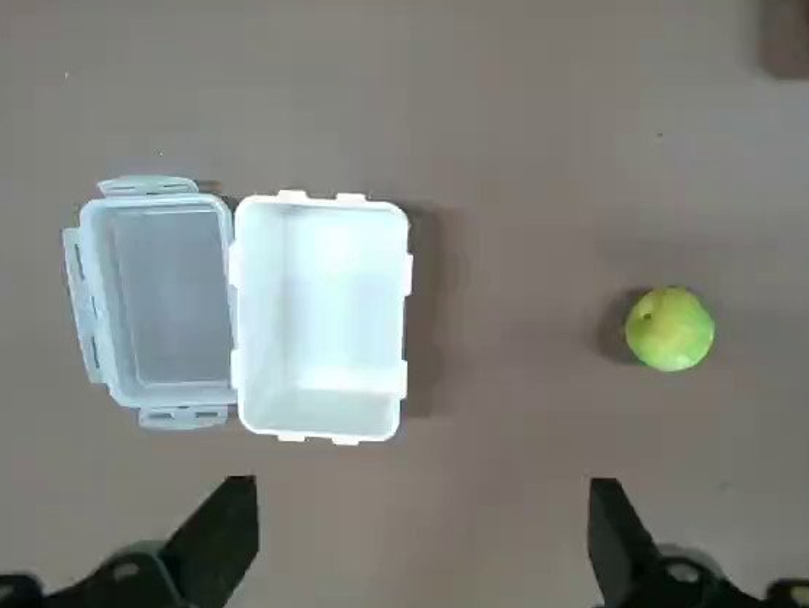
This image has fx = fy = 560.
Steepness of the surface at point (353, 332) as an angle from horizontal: 0°
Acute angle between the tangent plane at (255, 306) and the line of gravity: 5°
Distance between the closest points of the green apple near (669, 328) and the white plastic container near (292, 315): 22.0 cm
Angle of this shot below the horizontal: 77°
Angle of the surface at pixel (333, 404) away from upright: 8°
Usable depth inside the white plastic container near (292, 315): 10.1 cm
